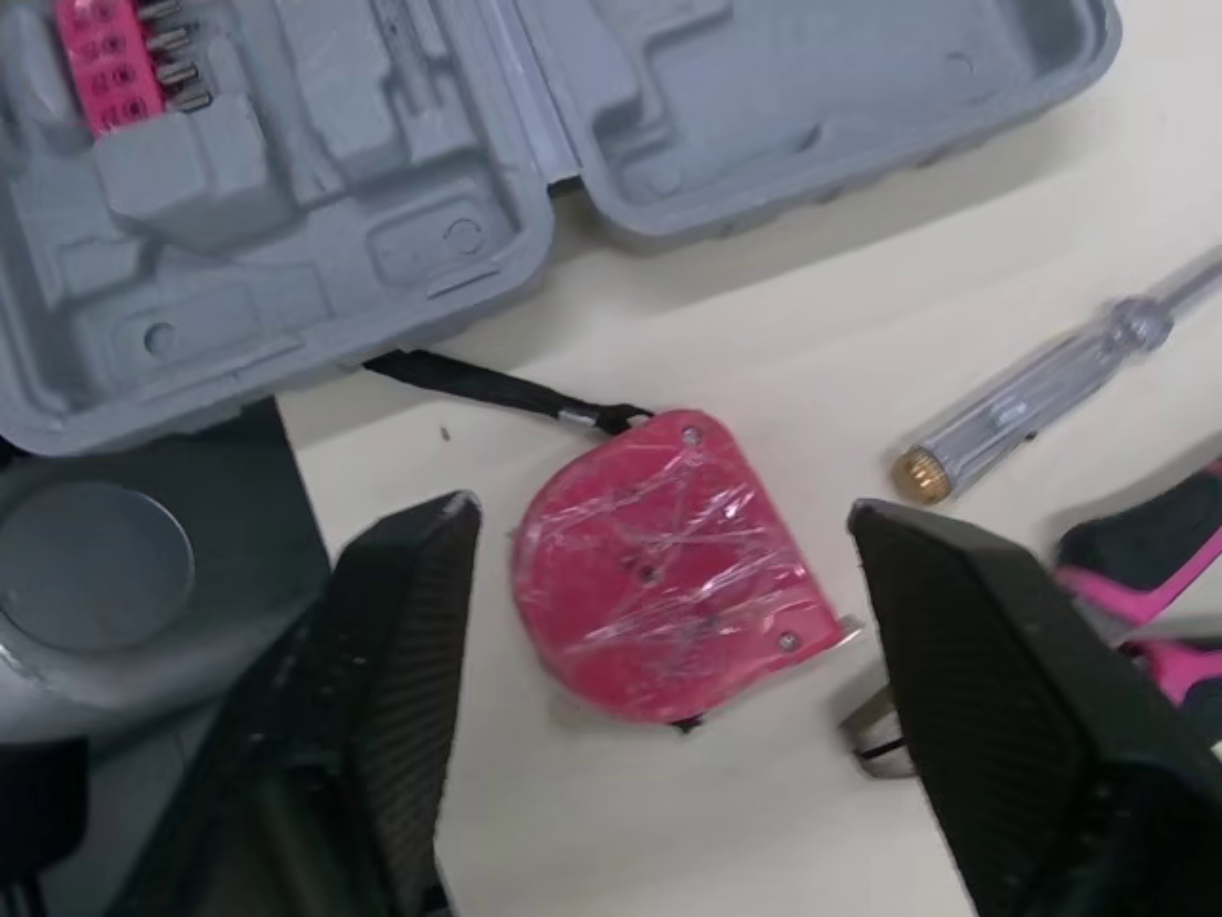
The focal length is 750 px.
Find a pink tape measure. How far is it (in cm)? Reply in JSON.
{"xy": [669, 564], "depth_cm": 14.8}
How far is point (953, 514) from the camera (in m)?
0.165
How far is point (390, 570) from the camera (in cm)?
7.3
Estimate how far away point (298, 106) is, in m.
0.159
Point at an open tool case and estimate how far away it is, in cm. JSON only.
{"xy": [821, 75], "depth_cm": 16.6}
